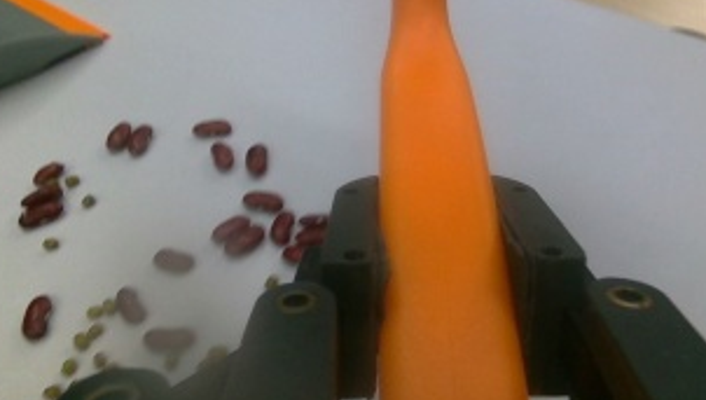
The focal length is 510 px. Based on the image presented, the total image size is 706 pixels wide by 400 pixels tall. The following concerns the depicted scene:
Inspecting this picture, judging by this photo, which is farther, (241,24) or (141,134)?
(241,24)

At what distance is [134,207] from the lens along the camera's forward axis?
209 millimetres

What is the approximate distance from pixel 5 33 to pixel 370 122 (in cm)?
20.1

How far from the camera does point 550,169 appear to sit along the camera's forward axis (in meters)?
0.215

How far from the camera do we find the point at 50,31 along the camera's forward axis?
0.273 metres

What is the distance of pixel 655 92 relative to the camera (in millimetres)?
244

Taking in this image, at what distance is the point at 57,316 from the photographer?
0.180 m

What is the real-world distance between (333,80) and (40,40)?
0.474ft

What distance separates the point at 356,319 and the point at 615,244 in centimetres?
15.5

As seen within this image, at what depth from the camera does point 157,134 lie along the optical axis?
23.5cm

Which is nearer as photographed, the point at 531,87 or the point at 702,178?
the point at 702,178

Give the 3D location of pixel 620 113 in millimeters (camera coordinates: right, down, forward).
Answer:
(129, -42, 236)

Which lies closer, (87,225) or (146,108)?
(87,225)

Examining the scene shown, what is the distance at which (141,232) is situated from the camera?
0.201 meters

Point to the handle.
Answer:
[440,260]

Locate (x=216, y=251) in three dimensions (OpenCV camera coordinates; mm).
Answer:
(-51, 19, 194)

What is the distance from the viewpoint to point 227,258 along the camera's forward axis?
0.630 ft

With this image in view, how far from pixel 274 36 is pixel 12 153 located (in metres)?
0.136
